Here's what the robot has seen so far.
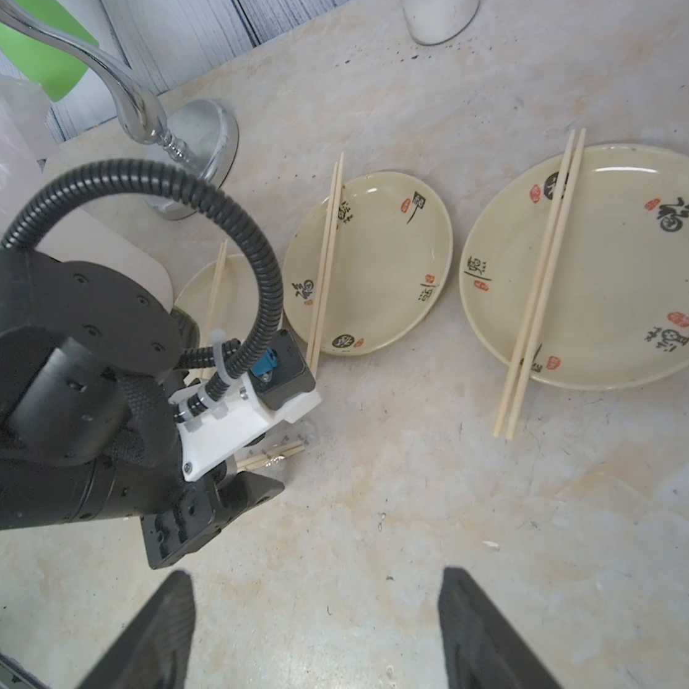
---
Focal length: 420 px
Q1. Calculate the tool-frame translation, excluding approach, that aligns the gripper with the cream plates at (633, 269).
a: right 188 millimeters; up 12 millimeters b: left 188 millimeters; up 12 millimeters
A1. a

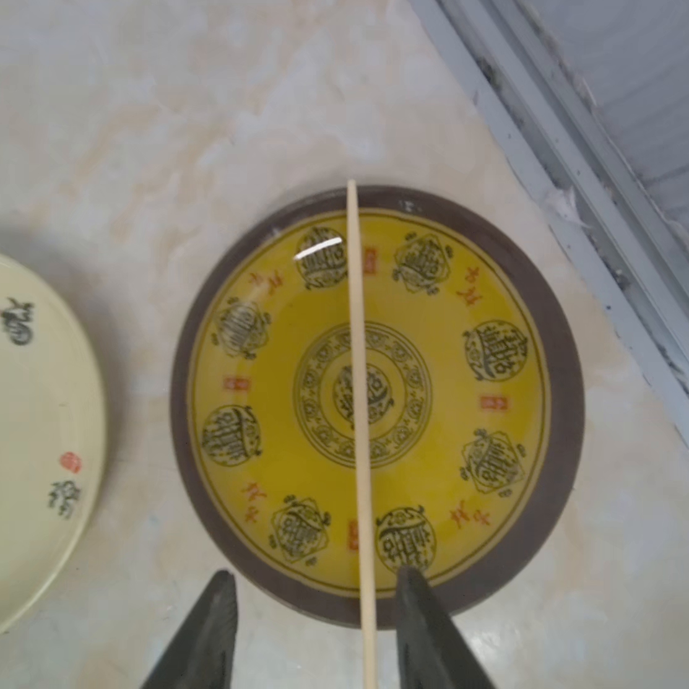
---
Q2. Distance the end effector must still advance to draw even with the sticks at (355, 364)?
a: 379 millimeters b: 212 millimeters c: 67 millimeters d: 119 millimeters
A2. c

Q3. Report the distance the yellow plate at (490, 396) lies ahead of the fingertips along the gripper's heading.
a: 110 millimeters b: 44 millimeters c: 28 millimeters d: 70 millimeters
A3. d

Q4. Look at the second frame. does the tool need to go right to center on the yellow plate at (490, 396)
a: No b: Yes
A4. b

